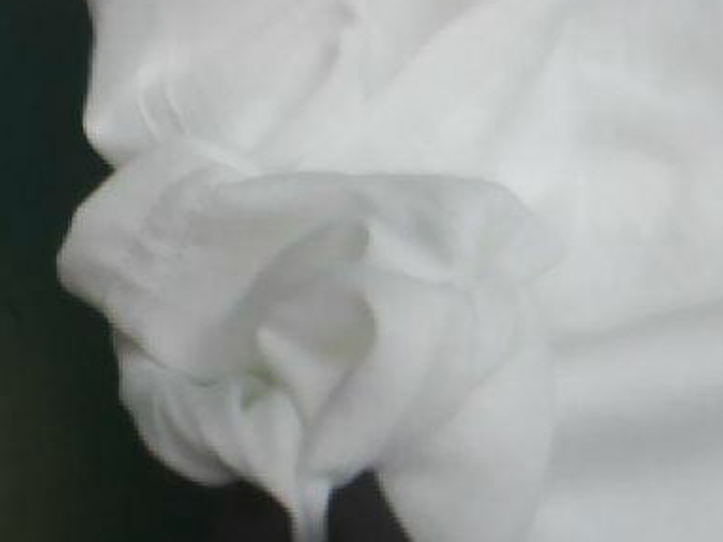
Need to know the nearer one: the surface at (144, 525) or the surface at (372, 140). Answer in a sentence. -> Measured from the camera, the closer of the surface at (144, 525) and the surface at (372, 140) is the surface at (372, 140).
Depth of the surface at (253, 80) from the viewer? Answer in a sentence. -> From where the picture was taken, the surface at (253, 80) is about 17.3 centimeters away.
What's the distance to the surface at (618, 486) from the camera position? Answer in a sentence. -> By my estimate, the surface at (618, 486) is 18.7 centimeters from the camera.
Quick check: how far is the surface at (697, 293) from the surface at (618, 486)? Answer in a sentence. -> In the real scene, the surface at (697, 293) and the surface at (618, 486) are separated by 4.3 centimeters, point to point.
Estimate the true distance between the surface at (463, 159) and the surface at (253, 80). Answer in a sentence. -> The actual distance between the surface at (463, 159) and the surface at (253, 80) is close to 4.5 centimeters.
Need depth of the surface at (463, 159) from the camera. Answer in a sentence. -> The camera is separated from the surface at (463, 159) by 18.8 centimeters.
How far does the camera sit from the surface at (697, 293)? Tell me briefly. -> The surface at (697, 293) is at a depth of 19.7 centimeters.
